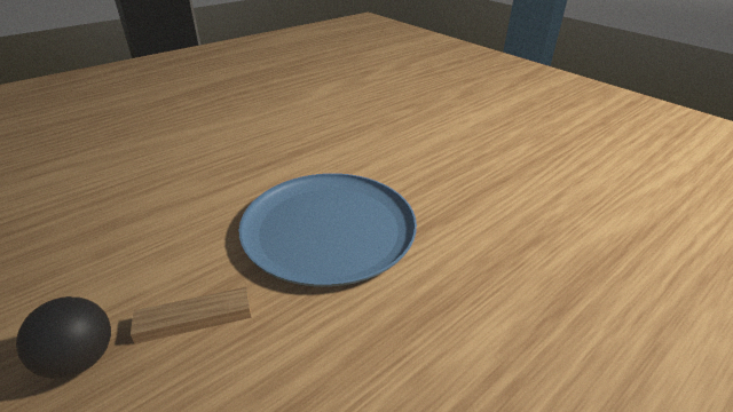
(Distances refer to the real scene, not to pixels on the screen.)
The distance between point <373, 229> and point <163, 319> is 21 cm.
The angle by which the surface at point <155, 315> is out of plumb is 90°.
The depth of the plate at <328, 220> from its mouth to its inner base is 1 cm.
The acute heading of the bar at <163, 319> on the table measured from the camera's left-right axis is 18°.
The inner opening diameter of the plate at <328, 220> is 18 cm.
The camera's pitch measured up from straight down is 54°.
